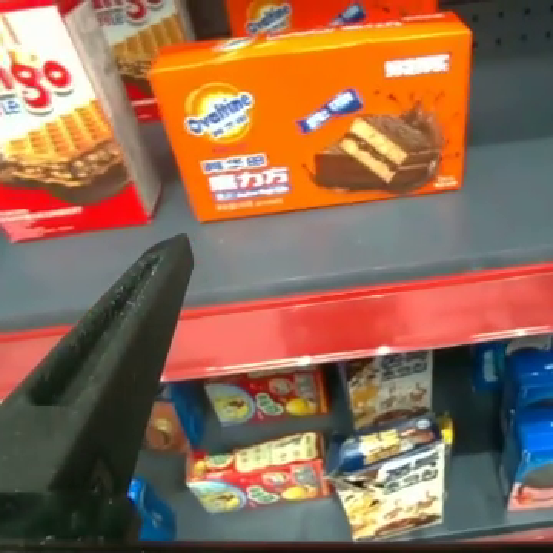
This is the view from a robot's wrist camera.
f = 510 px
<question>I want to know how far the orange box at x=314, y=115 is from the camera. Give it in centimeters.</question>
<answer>28.5 cm</answer>
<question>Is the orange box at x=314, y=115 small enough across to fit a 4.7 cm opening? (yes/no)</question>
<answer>no</answer>
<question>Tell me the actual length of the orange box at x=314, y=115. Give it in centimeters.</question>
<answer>17.0 cm</answer>
